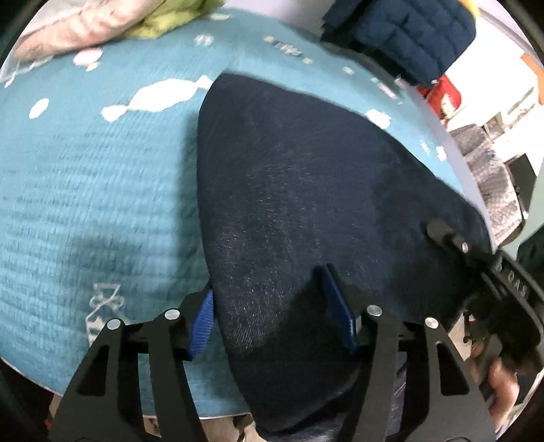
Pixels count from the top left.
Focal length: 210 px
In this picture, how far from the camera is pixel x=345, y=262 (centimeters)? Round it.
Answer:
The camera is 13cm from pixel x=345, y=262.
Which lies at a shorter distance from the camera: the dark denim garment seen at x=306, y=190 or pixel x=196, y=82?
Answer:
Looks like the dark denim garment seen at x=306, y=190.
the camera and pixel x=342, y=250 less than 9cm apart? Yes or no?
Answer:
no
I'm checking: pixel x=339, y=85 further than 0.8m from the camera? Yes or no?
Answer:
no
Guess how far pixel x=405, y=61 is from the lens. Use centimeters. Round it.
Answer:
Roughly 54cm.
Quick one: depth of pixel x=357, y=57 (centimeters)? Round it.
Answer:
That's 74cm.
